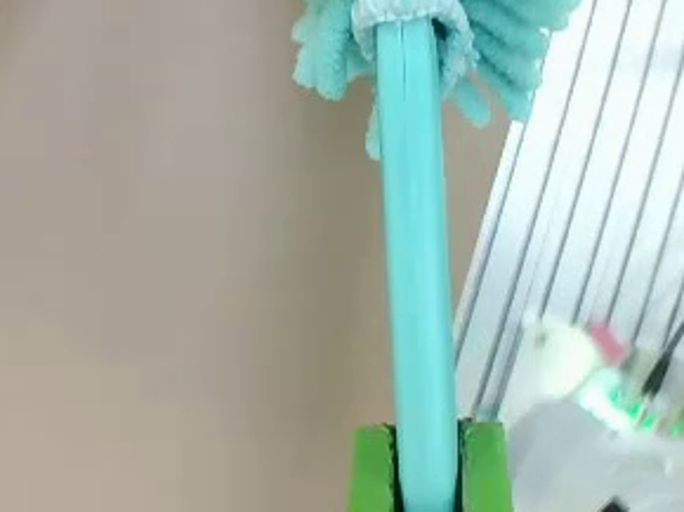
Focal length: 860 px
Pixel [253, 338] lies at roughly 0.538 m from the camera.
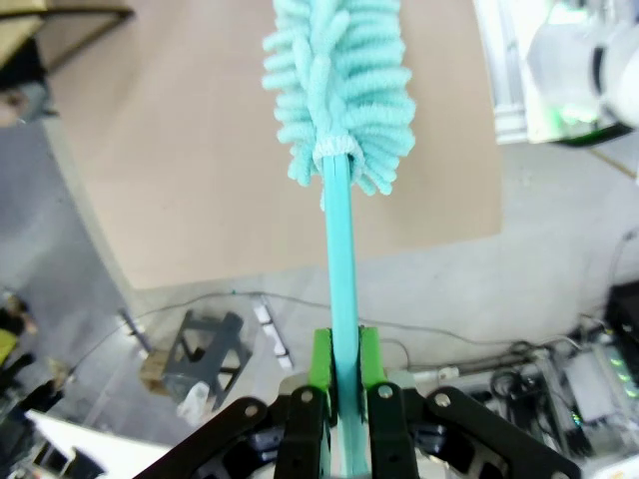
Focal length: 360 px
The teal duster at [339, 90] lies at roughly 0.119 m from the camera.
